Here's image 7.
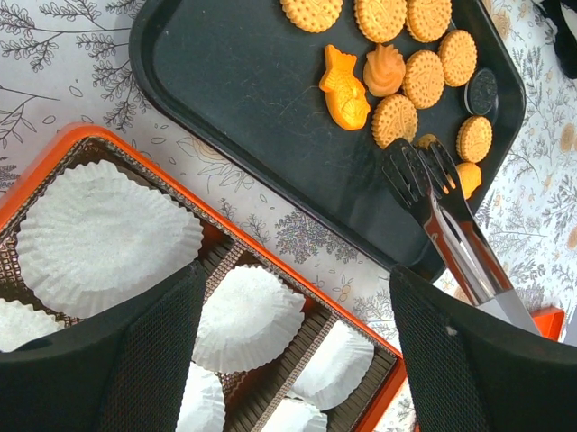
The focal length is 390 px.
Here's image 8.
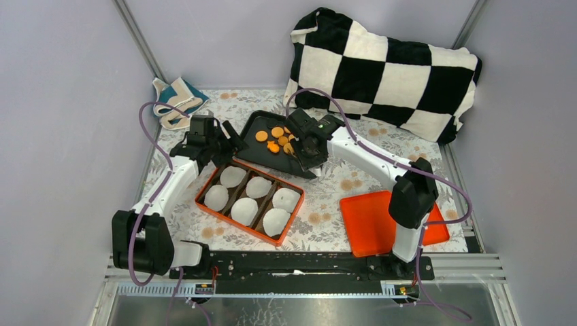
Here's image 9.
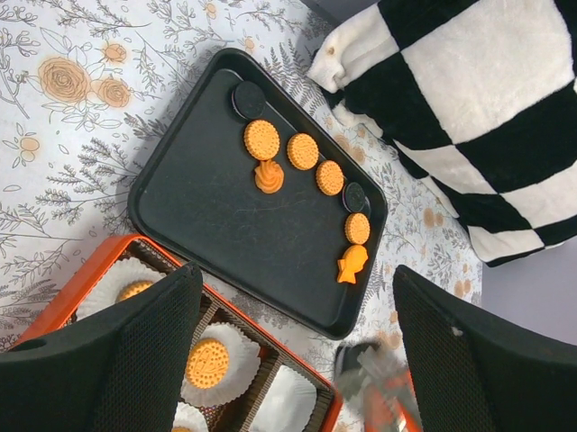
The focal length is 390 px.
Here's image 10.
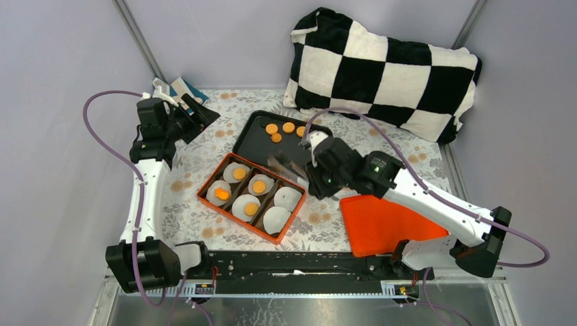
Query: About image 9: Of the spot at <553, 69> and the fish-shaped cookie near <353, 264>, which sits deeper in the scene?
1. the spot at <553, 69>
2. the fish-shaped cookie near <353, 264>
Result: 2.
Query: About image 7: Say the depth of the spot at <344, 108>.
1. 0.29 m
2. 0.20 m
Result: 1.
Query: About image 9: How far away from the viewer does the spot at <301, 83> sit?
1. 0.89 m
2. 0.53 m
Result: 2.
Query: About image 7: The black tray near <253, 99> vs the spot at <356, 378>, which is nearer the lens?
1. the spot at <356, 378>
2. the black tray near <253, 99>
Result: 2.
